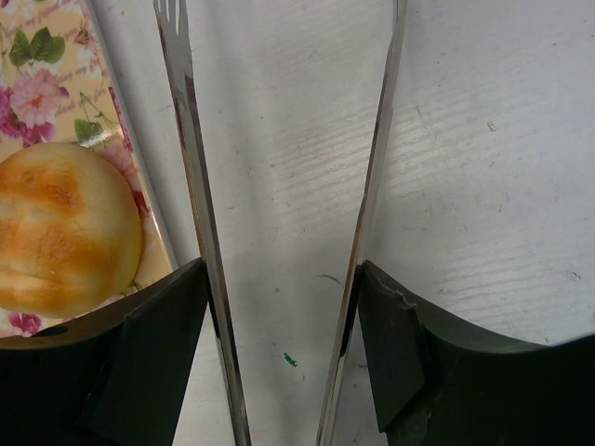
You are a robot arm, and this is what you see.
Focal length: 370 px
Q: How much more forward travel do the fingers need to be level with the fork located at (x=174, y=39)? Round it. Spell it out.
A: Four inches
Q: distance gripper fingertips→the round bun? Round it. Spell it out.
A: Three inches
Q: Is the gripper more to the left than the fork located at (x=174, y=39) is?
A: Nope
